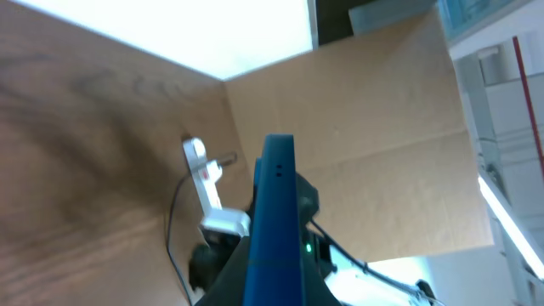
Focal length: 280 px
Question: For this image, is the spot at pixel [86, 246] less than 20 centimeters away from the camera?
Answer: no

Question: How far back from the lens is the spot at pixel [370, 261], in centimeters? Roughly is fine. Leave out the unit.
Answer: 101

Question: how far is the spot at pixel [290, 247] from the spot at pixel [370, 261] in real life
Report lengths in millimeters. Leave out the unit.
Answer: 1068

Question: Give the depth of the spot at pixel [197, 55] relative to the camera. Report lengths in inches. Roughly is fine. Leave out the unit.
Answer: 29

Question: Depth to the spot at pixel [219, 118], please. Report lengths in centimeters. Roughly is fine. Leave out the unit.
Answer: 94

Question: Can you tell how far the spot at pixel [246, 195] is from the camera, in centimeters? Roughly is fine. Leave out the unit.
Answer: 100

